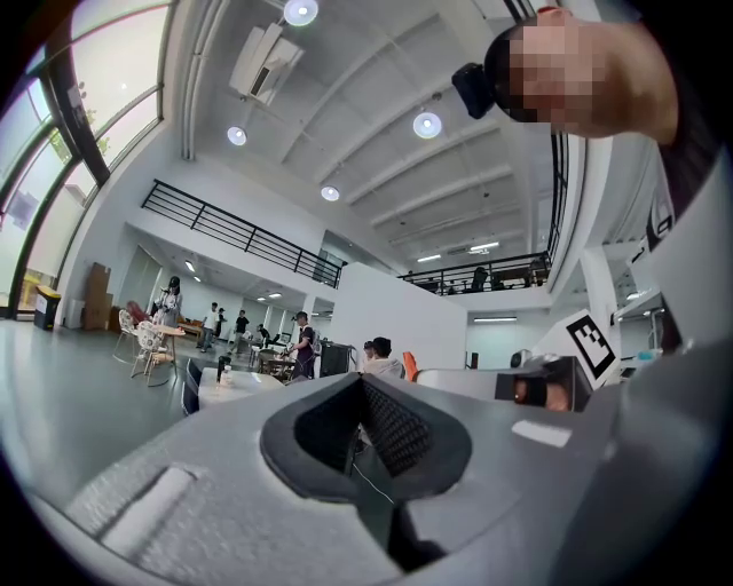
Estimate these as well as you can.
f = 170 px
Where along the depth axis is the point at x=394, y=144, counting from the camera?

398.7 cm

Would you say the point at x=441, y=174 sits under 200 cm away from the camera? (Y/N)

N

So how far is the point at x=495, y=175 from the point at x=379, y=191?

384.2 cm

